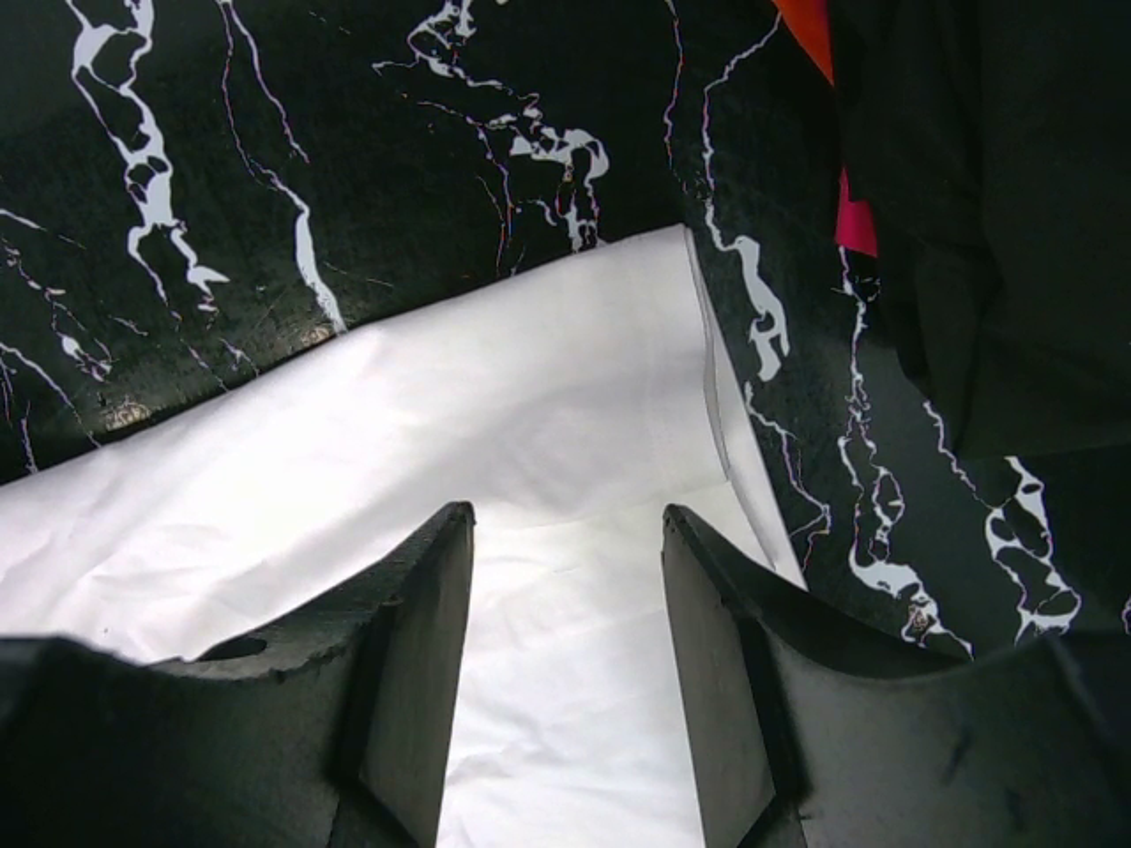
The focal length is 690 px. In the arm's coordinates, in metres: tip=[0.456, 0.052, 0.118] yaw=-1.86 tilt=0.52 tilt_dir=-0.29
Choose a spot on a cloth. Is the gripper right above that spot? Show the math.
Cloth: at (562, 398)
Spot straight below the gripper: (567, 387)
Offset right in the image ≈ -0.002 m
Offset up in the image ≈ -0.004 m
Image right, in the arm's axes = (cos(yaw), sin(yaw)) = (cos(-1.86), sin(-1.86)) = (-0.285, -0.958)
Image up, in the arm's axes = (-sin(yaw), cos(yaw)) = (0.958, -0.285)
Move = offset right * image right + offset up * image up = -0.002 * (-0.285, -0.958) + (-0.004) * (0.958, -0.285) = (-0.003, 0.003) m
Target = tip + move = (0.456, 0.052) + (-0.003, 0.003) = (0.453, 0.055) m
Length of the move = sqrt((-0.003)^2 + 0.003^2) = 0.004 m
Lined up (within 0.02 m)? 0.004 < 0.02, so yes
